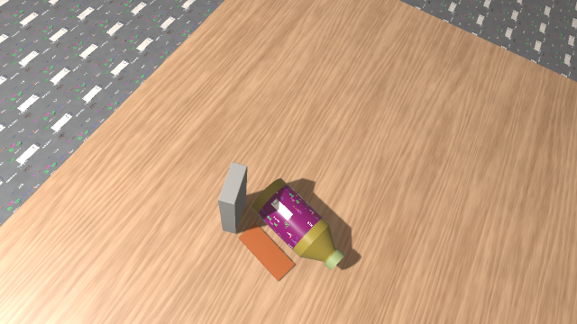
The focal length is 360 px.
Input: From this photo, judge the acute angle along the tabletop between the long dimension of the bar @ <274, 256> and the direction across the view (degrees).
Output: 45
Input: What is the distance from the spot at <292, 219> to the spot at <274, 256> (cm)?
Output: 7.4
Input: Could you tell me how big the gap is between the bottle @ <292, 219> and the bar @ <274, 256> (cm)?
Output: 1.5
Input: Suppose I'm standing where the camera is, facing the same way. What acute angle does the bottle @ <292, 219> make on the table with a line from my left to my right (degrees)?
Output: 44
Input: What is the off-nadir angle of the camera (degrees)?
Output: 28
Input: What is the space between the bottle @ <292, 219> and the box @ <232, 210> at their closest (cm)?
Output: 1.3
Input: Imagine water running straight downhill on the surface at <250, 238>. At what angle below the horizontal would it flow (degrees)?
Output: 0
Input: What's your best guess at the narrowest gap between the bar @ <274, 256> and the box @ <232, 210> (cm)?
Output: 0.7
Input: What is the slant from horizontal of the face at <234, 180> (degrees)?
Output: 0
